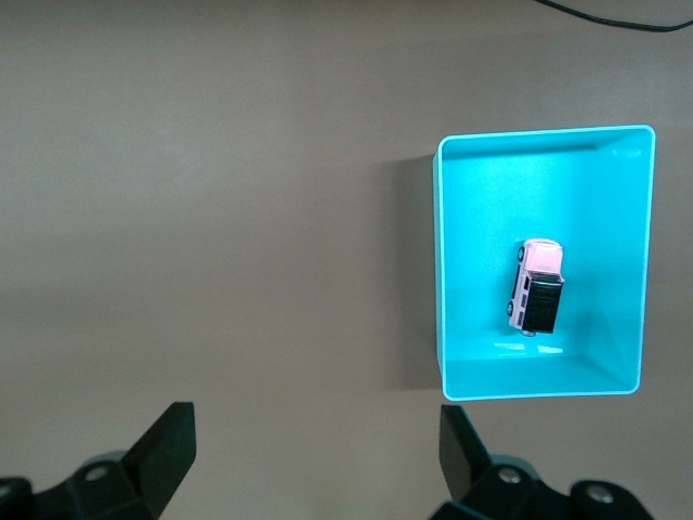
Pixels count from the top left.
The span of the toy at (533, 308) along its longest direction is 13.1 cm.
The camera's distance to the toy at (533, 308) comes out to 54.9 cm.
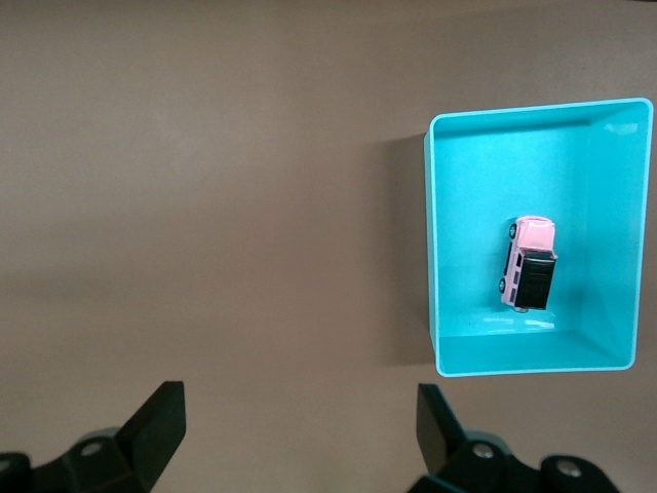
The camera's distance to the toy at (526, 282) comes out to 52.1 cm.
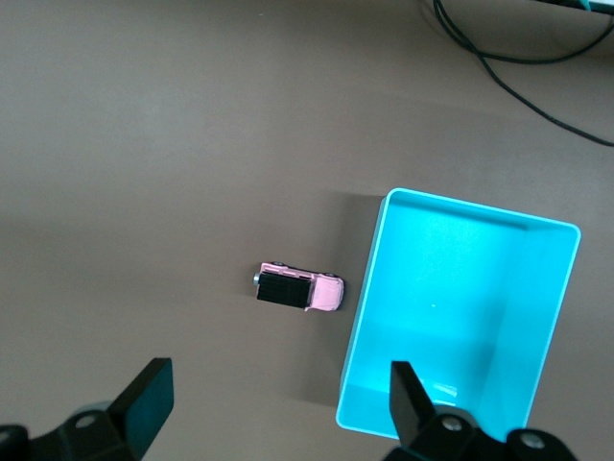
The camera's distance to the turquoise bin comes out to 54.5 cm.
